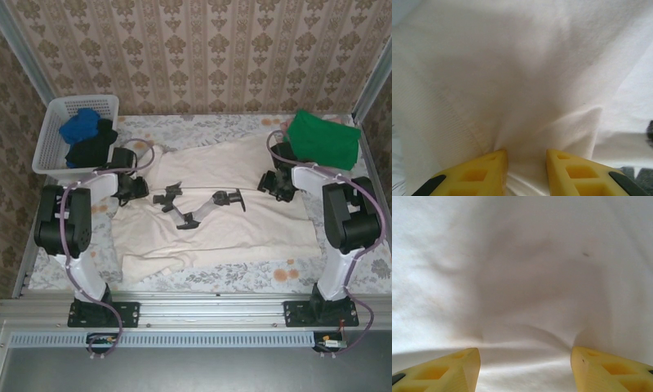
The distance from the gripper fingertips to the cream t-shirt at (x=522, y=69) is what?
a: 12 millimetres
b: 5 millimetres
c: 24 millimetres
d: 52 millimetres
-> d
